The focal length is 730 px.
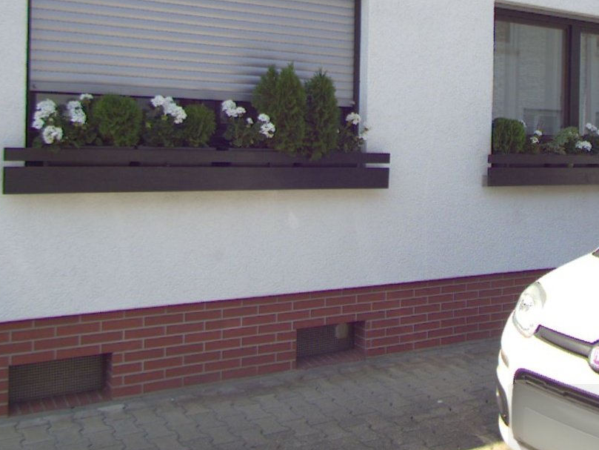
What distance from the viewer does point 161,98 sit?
4520mm

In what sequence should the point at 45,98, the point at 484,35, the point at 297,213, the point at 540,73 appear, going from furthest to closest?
1. the point at 540,73
2. the point at 484,35
3. the point at 297,213
4. the point at 45,98

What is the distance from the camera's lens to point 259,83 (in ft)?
15.0

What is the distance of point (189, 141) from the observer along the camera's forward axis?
14.4ft

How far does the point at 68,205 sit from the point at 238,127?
1.08 meters

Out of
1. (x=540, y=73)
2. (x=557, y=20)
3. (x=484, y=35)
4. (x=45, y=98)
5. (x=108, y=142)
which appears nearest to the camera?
(x=108, y=142)

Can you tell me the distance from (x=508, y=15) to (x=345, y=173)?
2045 mm

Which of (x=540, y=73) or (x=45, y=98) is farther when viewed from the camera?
(x=540, y=73)

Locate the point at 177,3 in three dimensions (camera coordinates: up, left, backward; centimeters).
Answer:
(132, 76, -447)

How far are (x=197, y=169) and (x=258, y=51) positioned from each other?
0.94 m

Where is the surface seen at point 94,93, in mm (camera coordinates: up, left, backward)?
(724, 1164, -4146)

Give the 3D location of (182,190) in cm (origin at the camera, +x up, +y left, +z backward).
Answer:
(20, 70, -442)

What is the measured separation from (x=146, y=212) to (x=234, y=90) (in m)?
0.95

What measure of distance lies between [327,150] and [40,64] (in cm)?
182

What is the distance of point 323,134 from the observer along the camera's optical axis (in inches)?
184

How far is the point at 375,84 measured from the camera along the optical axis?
5007mm

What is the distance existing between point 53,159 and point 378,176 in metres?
2.12

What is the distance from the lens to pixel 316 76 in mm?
4640

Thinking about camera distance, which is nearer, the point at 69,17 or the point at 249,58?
the point at 69,17

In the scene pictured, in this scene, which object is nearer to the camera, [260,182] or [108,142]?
[108,142]

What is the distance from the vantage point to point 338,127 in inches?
193

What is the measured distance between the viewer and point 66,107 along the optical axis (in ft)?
13.1

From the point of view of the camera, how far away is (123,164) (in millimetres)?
4221
